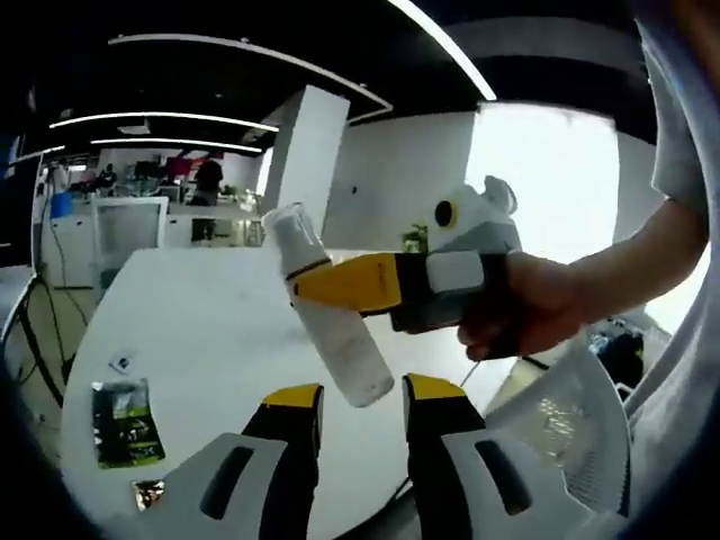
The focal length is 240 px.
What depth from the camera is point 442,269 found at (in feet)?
0.376

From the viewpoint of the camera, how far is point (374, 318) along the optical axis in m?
0.645

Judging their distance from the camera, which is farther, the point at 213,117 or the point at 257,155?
the point at 257,155

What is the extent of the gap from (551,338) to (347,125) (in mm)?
4542

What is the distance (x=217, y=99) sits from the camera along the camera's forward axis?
284.8 cm

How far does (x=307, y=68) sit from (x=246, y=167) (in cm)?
384.3

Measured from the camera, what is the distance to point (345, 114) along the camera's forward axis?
2.845 m

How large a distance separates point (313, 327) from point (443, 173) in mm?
2981

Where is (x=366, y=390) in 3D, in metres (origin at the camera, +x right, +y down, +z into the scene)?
(0.001, 0.061, 0.109)

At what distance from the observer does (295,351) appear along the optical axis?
432 mm

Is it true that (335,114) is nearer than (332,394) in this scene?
No

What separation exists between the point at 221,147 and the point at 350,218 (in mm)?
4146

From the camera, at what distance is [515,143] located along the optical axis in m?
1.991

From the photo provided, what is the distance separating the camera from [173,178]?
10.955ft

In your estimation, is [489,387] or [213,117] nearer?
[489,387]

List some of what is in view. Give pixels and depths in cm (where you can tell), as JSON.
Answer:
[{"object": "white table", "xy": [214, 325], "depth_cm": 43.2}, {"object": "small shiny packet", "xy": [146, 493]}, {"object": "green-and-black sachet", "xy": [127, 421]}, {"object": "tiny tag", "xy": [119, 363]}]

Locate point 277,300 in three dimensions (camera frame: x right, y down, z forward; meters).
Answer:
(-0.239, 0.086, 0.624)

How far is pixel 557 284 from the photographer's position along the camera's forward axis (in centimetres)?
12.7
